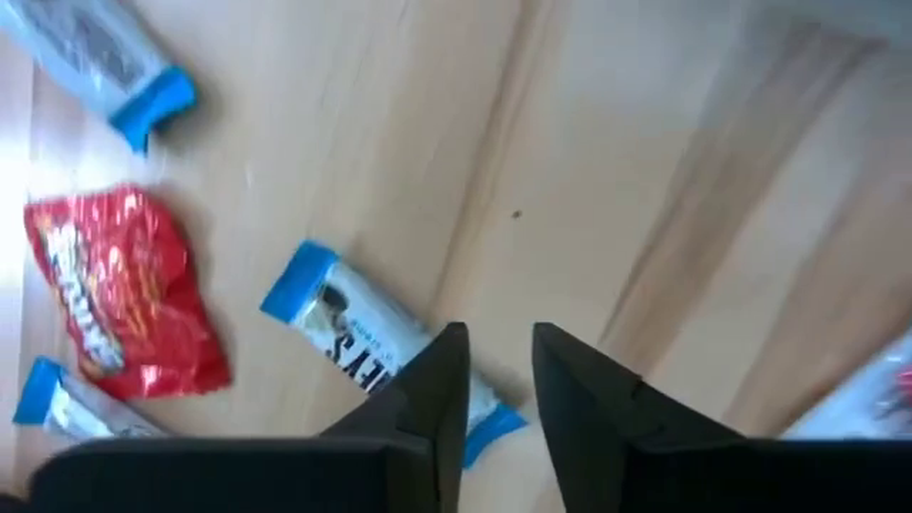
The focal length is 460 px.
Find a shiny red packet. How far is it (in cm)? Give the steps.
Pixel: (111, 251)
Edge pixels: (92, 193), (160, 397)
Size in pixels = √((160 - 92)² + (397 - 193)²) = 215 px
Actual size ≈ 8.0 cm
Distance from the camera = focal length · actual size / size in pixels = 460 · 8.0 / 215 = 17.1 cm
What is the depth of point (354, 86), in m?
0.143
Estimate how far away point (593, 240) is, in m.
0.140
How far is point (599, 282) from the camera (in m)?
0.143
